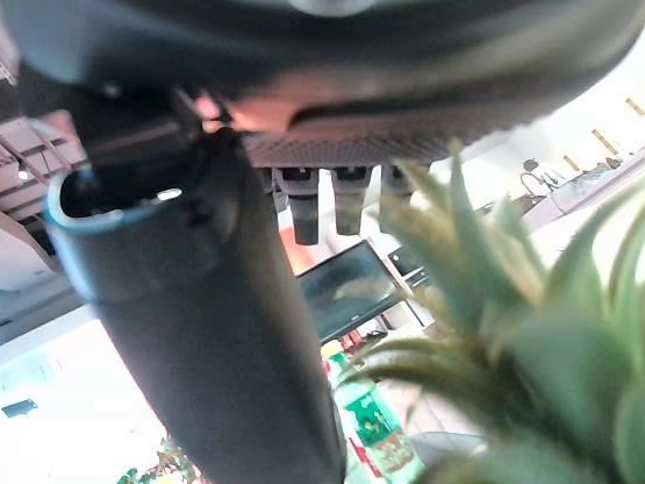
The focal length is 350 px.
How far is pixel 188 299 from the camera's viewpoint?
57 millimetres

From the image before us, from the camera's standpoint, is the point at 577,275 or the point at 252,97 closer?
the point at 252,97

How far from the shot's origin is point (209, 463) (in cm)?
8.0

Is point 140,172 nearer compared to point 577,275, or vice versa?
point 140,172

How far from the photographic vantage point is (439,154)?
0.230 ft

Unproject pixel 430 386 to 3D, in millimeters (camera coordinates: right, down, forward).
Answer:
(30, 41, 98)

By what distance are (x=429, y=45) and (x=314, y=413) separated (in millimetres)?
76

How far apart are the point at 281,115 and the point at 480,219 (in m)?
0.067

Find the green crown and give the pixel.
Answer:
(527,357)

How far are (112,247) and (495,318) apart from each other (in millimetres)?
89

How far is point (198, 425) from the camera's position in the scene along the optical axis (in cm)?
7.3

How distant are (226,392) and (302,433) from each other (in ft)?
0.080

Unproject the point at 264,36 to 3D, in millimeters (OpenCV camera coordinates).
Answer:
(-8, -26, 46)

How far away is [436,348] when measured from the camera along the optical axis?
0.101m

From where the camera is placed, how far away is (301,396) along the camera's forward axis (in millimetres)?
77

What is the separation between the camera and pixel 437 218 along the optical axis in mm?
98

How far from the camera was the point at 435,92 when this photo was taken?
54mm

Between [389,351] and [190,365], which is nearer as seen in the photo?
[190,365]
